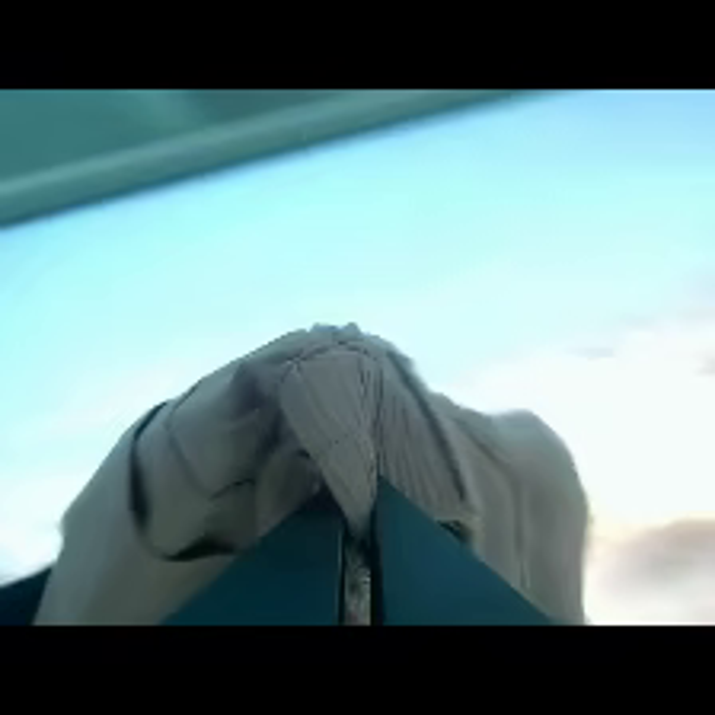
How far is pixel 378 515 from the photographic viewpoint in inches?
5.56

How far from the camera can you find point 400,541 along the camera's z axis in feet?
0.42

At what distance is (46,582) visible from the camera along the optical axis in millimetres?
118

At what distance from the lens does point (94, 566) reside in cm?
13.3

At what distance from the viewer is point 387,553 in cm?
12.8

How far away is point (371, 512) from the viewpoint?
144 mm

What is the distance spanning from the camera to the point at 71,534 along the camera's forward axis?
12.6 centimetres
